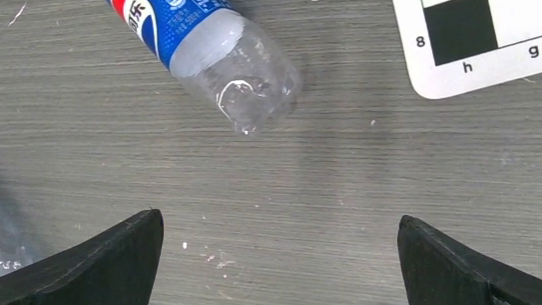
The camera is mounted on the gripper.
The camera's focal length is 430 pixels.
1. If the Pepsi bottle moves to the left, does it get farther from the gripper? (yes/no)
yes
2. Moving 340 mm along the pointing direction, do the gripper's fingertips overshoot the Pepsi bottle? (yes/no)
yes
